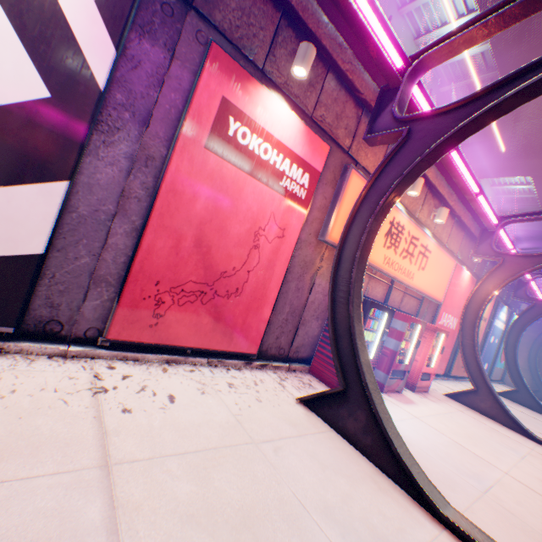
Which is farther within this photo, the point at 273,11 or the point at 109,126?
the point at 273,11

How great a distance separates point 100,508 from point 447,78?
70.0 feet

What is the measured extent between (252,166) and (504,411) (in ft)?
31.9

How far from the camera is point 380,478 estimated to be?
325cm

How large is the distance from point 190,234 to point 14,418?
8.80ft

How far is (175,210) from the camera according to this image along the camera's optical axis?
12.6 feet

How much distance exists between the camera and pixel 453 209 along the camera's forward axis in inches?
352

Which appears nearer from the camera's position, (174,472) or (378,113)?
(174,472)

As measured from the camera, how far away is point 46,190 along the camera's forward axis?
118 inches

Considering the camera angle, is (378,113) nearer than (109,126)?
No

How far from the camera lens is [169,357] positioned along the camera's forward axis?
424 cm

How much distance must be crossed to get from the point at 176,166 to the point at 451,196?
8655 mm

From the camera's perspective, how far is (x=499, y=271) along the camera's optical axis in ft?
28.8

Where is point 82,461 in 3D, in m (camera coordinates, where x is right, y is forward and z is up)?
(-1.46, 2.11, -1.48)

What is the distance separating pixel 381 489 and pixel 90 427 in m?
3.13

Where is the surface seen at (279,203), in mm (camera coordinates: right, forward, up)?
(160, 4875, 1211)

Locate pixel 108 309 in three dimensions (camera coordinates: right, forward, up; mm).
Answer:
(-2232, 3730, -530)

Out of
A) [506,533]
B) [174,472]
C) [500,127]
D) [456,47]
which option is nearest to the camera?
[174,472]

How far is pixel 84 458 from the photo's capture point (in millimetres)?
2139

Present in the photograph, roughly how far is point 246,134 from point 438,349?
837 centimetres

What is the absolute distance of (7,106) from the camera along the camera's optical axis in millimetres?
2699

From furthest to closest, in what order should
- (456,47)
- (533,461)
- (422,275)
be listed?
(422,275), (533,461), (456,47)

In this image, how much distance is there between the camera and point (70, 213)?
3.28 meters
